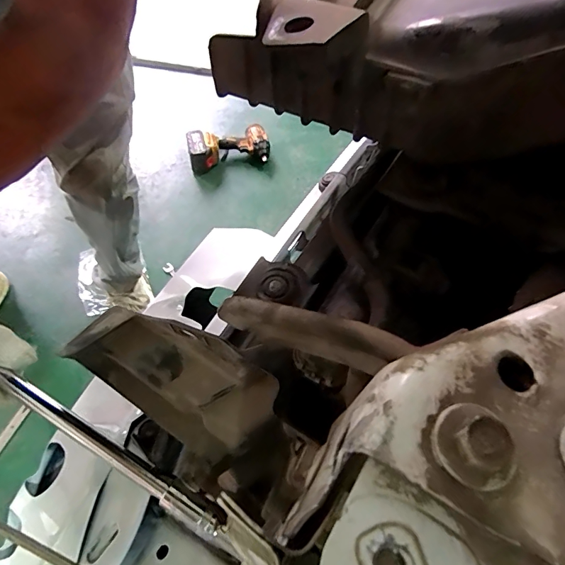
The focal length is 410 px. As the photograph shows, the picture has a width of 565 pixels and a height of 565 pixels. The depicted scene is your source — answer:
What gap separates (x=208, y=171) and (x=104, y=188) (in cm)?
67.4

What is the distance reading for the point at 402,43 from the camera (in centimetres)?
20.0

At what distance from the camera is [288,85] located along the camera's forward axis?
0.804 ft

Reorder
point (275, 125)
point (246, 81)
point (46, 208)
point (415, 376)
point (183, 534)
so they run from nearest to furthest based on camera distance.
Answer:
point (415, 376), point (246, 81), point (183, 534), point (46, 208), point (275, 125)

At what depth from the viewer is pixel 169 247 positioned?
109.3 cm

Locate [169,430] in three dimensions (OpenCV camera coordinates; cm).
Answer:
(-8.3, 10.9, 29.6)

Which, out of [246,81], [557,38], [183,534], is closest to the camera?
[557,38]

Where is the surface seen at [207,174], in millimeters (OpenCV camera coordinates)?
(-231, -332, 1253)

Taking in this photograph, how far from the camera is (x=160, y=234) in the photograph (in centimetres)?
111.6

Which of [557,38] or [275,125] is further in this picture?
[275,125]

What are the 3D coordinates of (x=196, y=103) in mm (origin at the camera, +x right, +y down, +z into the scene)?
(-303, -629, 1444)

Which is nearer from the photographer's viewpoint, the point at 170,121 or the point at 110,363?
the point at 110,363

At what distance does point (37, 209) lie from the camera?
45.07 inches

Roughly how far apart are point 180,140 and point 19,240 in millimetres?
594

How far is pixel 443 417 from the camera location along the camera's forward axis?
9.1cm

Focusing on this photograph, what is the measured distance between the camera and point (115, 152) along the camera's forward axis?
0.594 meters

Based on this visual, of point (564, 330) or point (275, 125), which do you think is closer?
point (564, 330)

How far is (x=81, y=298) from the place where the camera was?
1.003 metres

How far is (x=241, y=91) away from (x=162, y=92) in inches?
53.21

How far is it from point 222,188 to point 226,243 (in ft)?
2.665

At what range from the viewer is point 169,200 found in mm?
1191

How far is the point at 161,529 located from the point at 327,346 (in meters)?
0.227

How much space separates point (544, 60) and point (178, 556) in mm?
353
